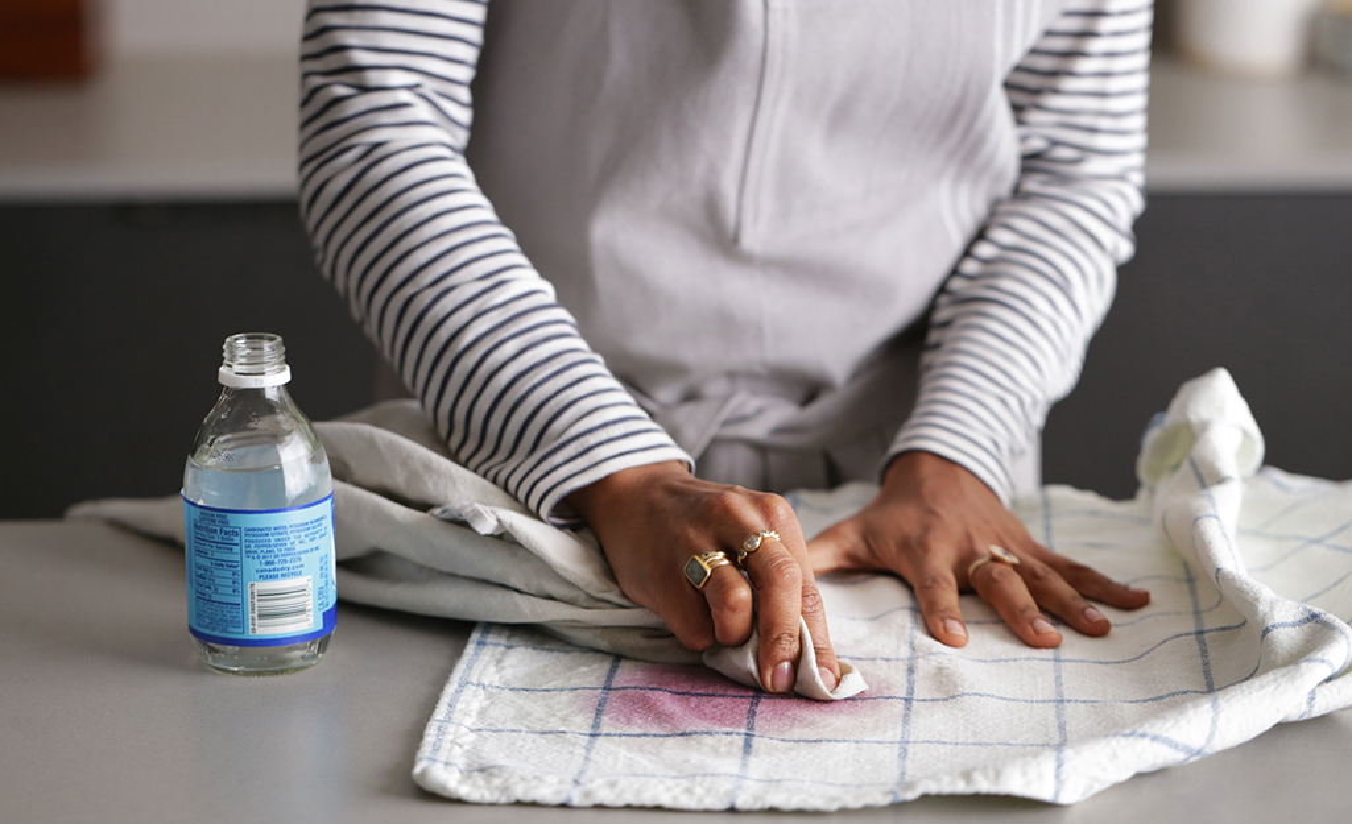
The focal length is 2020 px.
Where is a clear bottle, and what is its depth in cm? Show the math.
Position in the image: (259, 520)
Edge pixels: (253, 334), (264, 671)
Apparent span = √((264 − 253)² + (671 − 334)²) = 337 px
Real span ≈ 17.5 cm
Depth = focal length × real span / apparent span = 2020 × 17.5 / 337 = 104.9 cm
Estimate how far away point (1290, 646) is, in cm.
102.4
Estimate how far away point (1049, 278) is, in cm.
134.8
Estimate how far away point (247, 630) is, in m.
1.040
